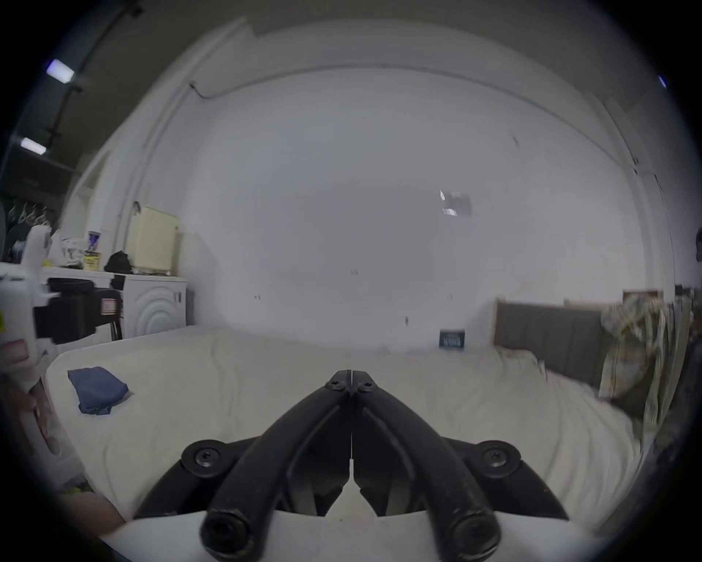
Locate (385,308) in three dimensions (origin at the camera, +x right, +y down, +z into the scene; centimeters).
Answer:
(20.9, 16.6, 124.5)

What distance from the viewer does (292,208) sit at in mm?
1342

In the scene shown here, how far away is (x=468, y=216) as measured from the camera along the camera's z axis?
1.225 metres

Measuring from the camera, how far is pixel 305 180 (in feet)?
4.424

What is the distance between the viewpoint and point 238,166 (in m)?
1.422

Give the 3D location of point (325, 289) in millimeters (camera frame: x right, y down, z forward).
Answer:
(-157, 51, 1285)

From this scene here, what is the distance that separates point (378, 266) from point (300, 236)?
0.548 meters

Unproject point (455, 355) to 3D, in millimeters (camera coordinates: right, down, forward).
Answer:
(566, 400, 995)

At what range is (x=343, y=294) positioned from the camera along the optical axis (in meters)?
1.273

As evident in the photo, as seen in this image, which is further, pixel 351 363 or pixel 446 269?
pixel 446 269

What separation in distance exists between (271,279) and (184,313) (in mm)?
761

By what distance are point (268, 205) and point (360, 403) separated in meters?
1.535

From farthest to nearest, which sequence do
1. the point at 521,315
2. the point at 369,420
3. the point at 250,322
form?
the point at 250,322 > the point at 521,315 > the point at 369,420

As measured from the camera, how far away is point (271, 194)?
4.481ft

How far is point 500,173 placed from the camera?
121.0 centimetres

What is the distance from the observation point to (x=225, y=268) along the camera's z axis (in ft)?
4.490

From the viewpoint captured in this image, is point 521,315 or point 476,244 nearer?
point 521,315

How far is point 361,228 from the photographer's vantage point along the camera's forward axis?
1.288 metres

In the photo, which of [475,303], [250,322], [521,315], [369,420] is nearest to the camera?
[369,420]

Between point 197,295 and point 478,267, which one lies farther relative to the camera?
point 197,295

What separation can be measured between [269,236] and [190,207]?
970 mm

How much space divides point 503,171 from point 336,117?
1.423 meters

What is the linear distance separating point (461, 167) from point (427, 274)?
0.873 metres
